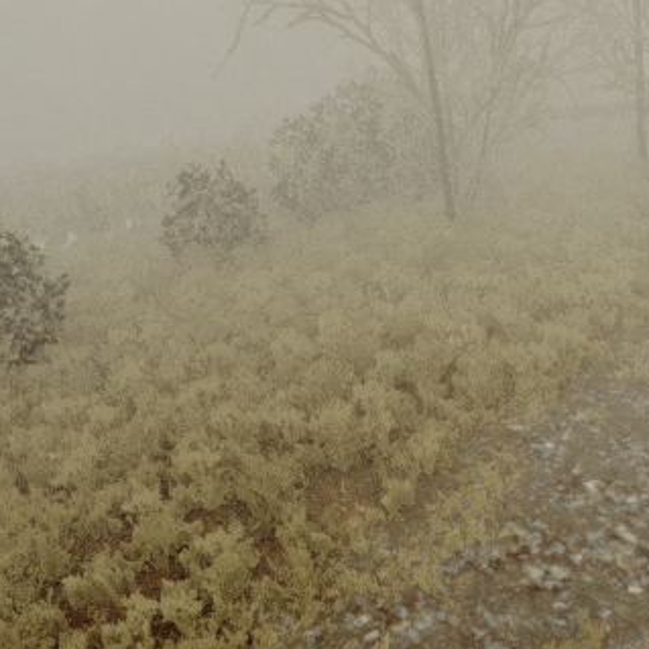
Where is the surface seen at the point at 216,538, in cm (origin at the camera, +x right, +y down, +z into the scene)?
(-96, 189, 577)

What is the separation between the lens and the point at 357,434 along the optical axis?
291 inches

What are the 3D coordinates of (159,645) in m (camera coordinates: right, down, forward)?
(-1.35, 2.62, 5.30)

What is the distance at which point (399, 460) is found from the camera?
689cm

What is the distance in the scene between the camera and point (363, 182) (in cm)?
1692

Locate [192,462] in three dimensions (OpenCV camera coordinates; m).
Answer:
(-1.42, 1.48, 6.98)

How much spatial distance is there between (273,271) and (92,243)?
7.48 metres

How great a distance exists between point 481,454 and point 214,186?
31.4 feet

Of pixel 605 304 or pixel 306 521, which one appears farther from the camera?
pixel 605 304

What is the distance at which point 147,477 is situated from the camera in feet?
23.6

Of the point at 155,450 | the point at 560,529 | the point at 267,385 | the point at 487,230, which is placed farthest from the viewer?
the point at 487,230

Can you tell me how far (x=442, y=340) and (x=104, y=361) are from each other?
17.7ft

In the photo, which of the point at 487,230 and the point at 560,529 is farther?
the point at 487,230

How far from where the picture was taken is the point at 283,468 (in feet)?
22.0

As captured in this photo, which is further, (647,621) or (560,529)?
(560,529)

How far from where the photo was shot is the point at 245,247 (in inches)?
569

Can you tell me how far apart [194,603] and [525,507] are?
3094mm

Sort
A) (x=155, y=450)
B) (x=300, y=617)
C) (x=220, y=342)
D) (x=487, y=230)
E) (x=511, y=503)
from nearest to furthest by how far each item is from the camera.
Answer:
(x=300, y=617), (x=511, y=503), (x=155, y=450), (x=220, y=342), (x=487, y=230)

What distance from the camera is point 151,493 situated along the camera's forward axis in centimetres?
664

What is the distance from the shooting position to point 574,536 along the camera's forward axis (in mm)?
5642

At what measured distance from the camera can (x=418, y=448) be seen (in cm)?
667

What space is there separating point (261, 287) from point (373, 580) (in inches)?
298
